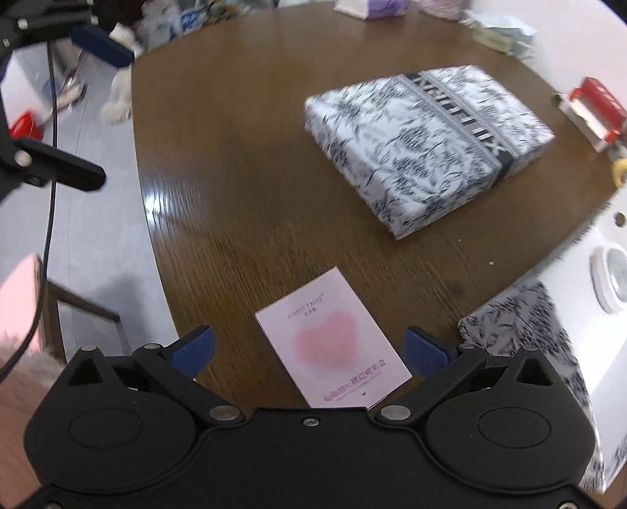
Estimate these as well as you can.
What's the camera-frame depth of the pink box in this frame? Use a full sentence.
Looking through the camera, the pink box is about 19.4 cm away.
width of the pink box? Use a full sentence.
From the image, the width of the pink box is estimated at 7.1 cm.
